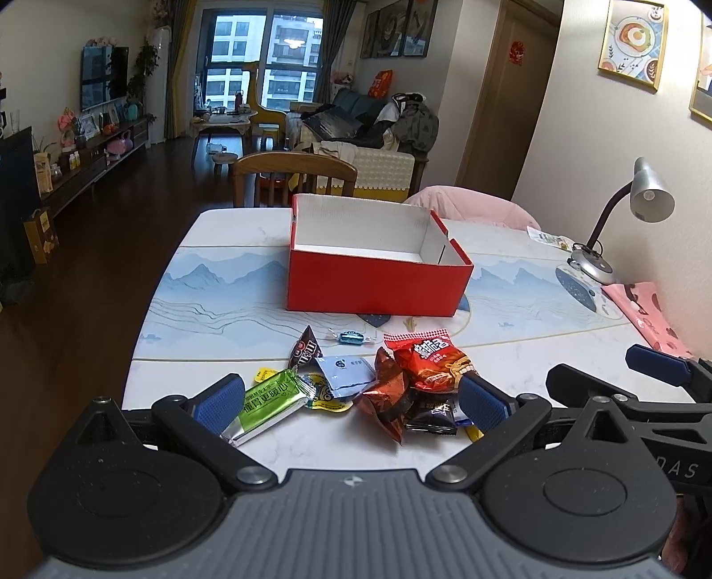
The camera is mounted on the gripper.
nearer the camera? the surface at [178, 295] or the surface at [524, 117]
(A) the surface at [524, 117]
(B) the surface at [178, 295]

B

nearer the camera? the surface at [432, 133] or the surface at [424, 329]
(A) the surface at [432, 133]
(B) the surface at [424, 329]

B

nearer the camera? the surface at [113, 267] or the surface at [375, 243]
(A) the surface at [113, 267]
(B) the surface at [375, 243]

B

For this image, determine the depth of the surface at [428, 314].
(A) 285 mm
(B) 550 mm
(C) 148 mm
(D) 77 mm

B

How much distance lies between the surface at [178, 295] and the surface at [428, 314], point to point?
(A) 204 mm
(B) 416 mm

B

Kindly provide the distance between the surface at [432, 133] and the surface at [524, 117].
(A) 933 mm
(B) 476 mm

A

